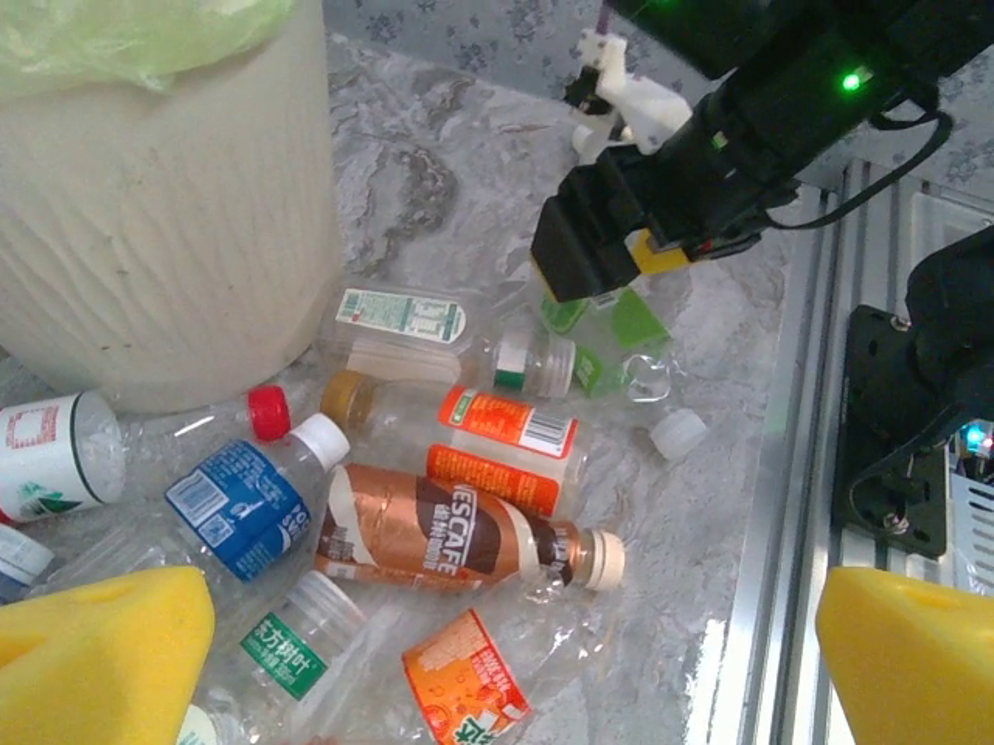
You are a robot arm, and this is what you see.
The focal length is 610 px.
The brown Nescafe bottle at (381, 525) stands 64 millimetres high.
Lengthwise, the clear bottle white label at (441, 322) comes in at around 77 millimetres.
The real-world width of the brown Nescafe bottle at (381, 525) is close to 49 millimetres.
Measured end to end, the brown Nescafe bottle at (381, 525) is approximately 160 millimetres.
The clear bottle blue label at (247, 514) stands 62 millimetres high.
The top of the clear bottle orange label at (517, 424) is 64 millimetres above the tabletop.
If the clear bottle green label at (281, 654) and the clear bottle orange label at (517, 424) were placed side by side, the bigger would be the clear bottle orange label.
